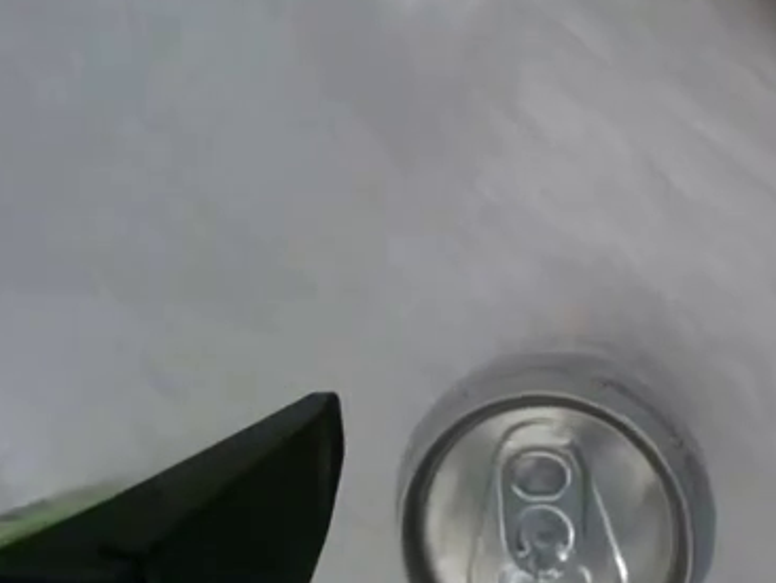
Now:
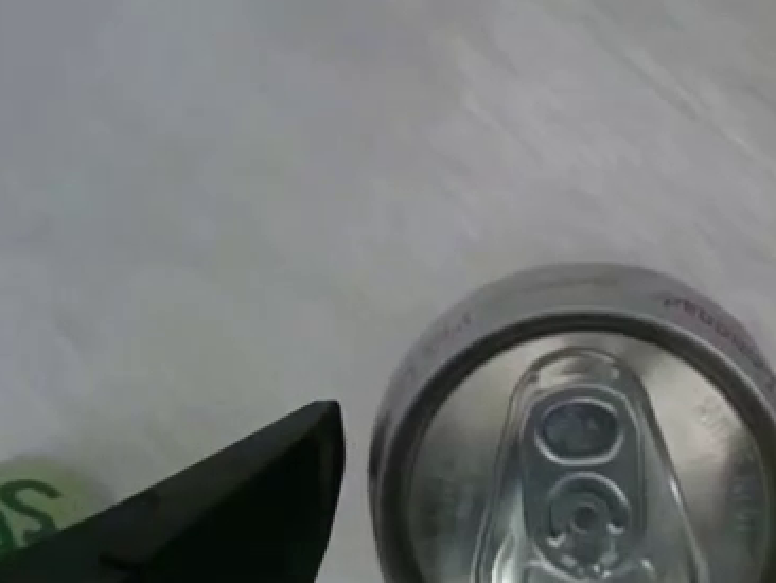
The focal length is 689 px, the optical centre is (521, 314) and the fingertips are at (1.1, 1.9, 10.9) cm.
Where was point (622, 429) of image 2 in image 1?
[569, 476]
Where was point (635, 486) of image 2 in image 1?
[577, 517]
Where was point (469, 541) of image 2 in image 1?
[462, 549]
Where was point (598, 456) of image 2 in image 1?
[552, 495]
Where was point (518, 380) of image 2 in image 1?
[499, 439]
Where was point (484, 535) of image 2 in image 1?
[473, 545]
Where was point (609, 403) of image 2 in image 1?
[560, 458]
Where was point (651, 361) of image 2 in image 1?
[591, 429]
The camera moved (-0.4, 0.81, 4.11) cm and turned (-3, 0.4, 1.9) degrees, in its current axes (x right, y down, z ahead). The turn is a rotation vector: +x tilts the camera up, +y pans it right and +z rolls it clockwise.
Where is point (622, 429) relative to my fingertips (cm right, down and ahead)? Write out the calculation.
In image 1: (569, 476)
Lens distortion: small
Without the rotation = (569, 476) rotated by (3, -0.4, -1.9) degrees = (568, 437)
Shift in x = 568 - 622 = -54 px
Pixels from centre = 568 - 521 = 47 px
Depth = (focal length × move right - pixels from centre × move ahead) / shift = (689 × (-0.4) - 47 × 4.11) / (-54) = (-275.6 - 193.17) / (-54) = -468.77 / (-54) = 8.7 cm
Right of the camera = (x - centre x) × depth / focal length = (622 - 521) × 8.7 / 689 = 1.3 cm
Down from the camera = (y - centre y) × depth / focal length = (429 - 314) × 8.7 / 689 = 1.5 cm
From the fingertips = (right, down, depth) - fingertips = (1.3, 1.5, 8.7) - (1.1, 1.9, 10.9) = (0.2, -0.4, -2.2) cm
Would closing now pinch that exact spot? maybe
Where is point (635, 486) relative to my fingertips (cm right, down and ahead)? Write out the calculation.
In image 1: (577, 517)
Lens distortion: small
Without the rotation = (577, 517) rotated by (3, -0.4, -1.9) degrees = (577, 476)
Shift in x = 577 - 635 = -58 px
Pixels from centre = 577 - 521 = 56 px
Depth = (focal length × move right - pixels from centre × move ahead) / shift = (689 × (-0.4) - 56 × 4.11) / (-58) = (-275.6 - 230.16) / (-58) = -505.76 / (-58) = 8.7 cm
Right of the camera = (x - centre x) × depth / focal length = (635 - 521) × 8.7 / 689 = 1.4 cm
Down from the camera = (y - centre y) × depth / focal length = (486 - 314) × 8.7 / 689 = 2.2 cm
From the fingertips = (right, down, depth) - fingertips = (1.4, 2.2, 8.7) - (1.1, 1.9, 10.9) = (0.3, 0.3, -2.2) cm
Would closing now pinch that exact spot? yes
